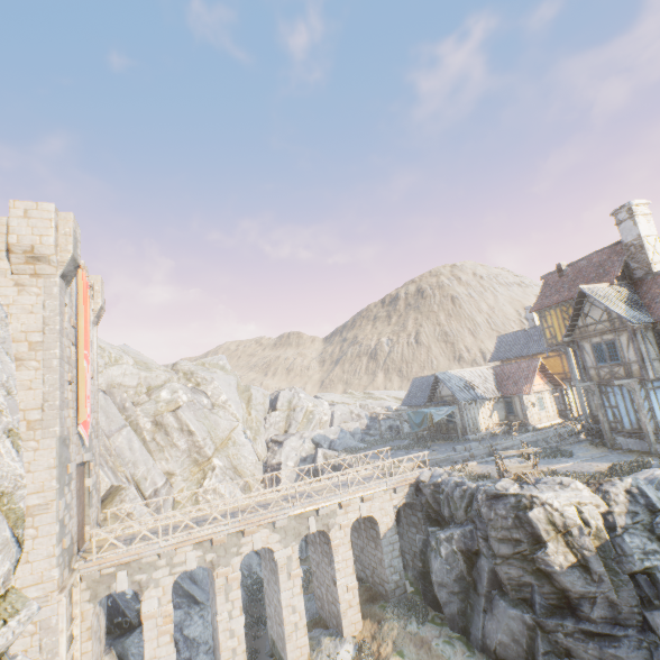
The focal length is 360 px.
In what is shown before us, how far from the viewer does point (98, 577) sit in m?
14.9

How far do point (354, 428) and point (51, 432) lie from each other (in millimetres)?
33616

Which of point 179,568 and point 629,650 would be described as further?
point 179,568

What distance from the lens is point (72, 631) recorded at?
13914mm

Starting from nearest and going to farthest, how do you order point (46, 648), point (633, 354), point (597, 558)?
1. point (46, 648)
2. point (597, 558)
3. point (633, 354)

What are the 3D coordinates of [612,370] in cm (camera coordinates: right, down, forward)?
(1698, 250, 2191)

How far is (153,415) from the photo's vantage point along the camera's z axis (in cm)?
3176

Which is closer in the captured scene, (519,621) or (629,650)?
(629,650)

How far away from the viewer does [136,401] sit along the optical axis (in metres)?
31.8

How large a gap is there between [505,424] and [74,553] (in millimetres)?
34238

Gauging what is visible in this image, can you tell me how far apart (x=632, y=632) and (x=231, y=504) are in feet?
60.1

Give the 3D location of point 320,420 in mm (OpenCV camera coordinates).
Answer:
(-1155, 10791, 42662)

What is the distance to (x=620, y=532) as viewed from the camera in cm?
1372

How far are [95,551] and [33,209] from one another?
14.4 meters

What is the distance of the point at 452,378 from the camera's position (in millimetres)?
35614

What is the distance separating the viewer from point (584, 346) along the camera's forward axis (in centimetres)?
2362

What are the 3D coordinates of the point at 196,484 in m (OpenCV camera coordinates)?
(-11.42, 13.28, 30.64)

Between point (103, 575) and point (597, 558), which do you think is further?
point (103, 575)

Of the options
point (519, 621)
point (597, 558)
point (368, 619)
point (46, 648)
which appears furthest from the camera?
point (368, 619)

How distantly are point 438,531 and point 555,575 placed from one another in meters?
6.60

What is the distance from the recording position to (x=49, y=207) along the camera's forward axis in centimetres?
1471

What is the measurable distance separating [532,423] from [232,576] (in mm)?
28504

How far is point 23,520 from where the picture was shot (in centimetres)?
750
